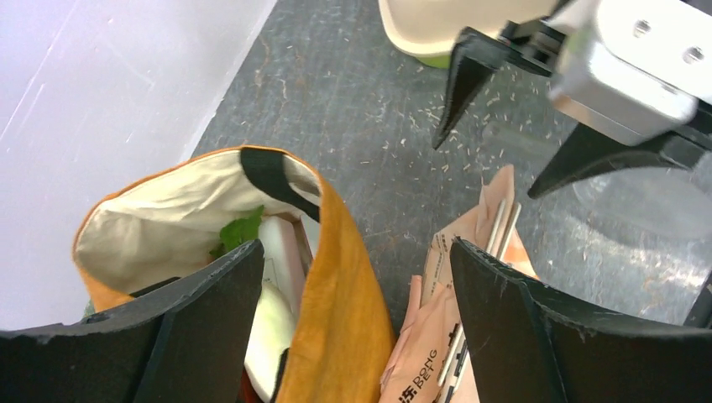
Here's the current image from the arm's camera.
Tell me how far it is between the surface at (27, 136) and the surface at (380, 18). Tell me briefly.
Around 51.0 centimetres, point to point.
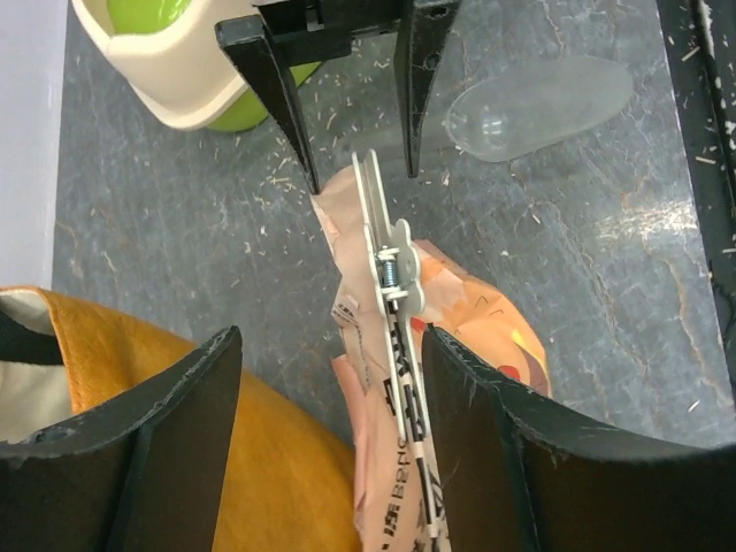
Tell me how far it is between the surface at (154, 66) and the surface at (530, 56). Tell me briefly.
Around 30.1 centimetres, point to point.
